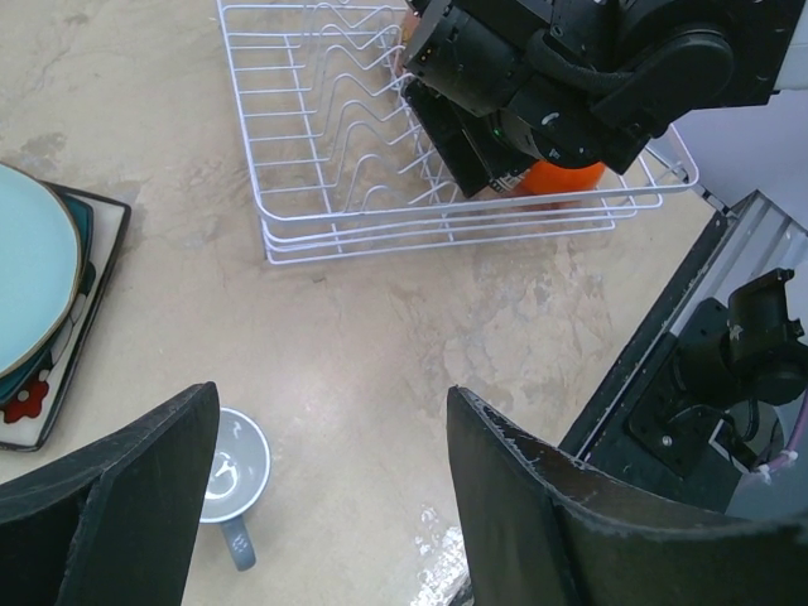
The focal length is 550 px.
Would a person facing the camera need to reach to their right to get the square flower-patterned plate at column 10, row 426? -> yes
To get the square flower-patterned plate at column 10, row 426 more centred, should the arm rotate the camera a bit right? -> no
